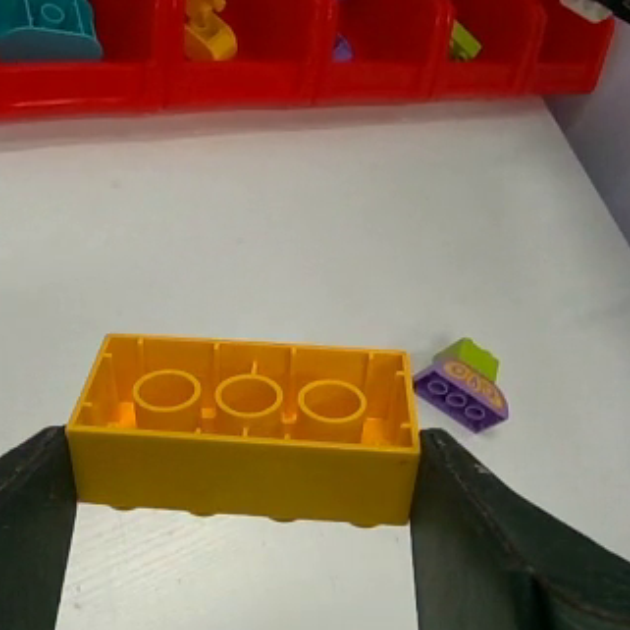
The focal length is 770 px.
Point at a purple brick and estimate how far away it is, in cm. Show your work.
Pixel: (468, 397)
Edges: (427, 370), (503, 421)
Apparent span = sqrt((503 - 427)**2 + (421 - 370)**2) = 92 px
Real span ~ 6.1 cm
Depth = focal length * real span / apparent span = 770 * 6.1 / 92 = 51.1 cm
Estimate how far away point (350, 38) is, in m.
0.626
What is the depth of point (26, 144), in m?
0.444
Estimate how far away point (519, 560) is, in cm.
8.4
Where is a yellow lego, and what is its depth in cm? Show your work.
Pixel: (197, 426)
Edges: (72, 418), (417, 440)
Apparent span = sqrt((417 - 72)**2 + (440 - 418)**2) = 346 px
Real span ~ 6.3 cm
Depth = focal length * real span / apparent span = 770 * 6.3 / 346 = 14.0 cm
